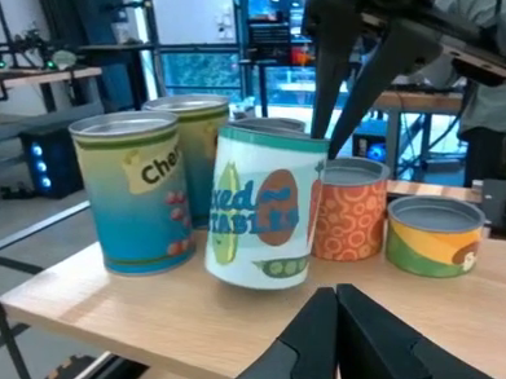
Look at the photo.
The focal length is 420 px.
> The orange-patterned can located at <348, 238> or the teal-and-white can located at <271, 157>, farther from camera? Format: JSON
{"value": "orange-patterned can"}
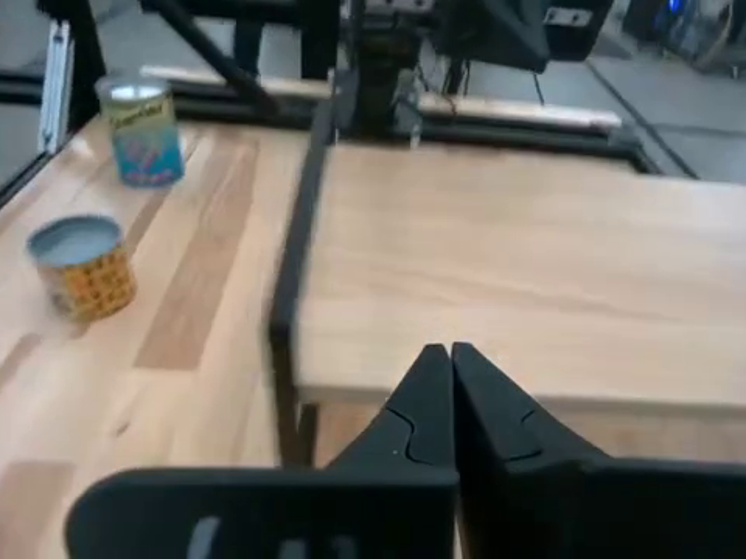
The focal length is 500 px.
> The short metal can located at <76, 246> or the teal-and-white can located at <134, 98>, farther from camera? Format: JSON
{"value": "teal-and-white can"}
